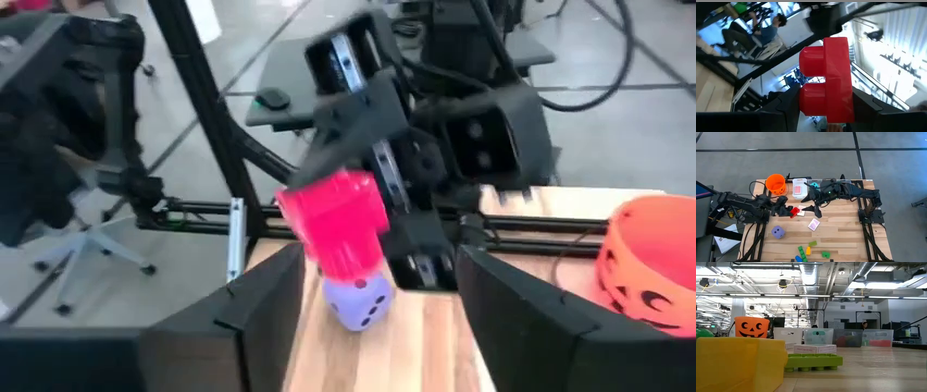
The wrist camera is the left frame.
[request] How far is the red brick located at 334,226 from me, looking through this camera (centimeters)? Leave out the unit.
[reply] 13.7
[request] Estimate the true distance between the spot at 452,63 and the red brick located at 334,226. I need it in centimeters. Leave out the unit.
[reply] 17.9
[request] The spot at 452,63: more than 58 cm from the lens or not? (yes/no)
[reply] no
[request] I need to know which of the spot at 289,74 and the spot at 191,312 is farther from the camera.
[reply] spot at 289,74
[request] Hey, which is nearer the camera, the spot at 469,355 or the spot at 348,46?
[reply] spot at 348,46
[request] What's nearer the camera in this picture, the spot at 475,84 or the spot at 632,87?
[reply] spot at 475,84
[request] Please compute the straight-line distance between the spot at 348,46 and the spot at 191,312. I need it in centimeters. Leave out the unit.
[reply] 18.3
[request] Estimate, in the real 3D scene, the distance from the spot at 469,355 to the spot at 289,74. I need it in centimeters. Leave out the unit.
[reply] 91.3
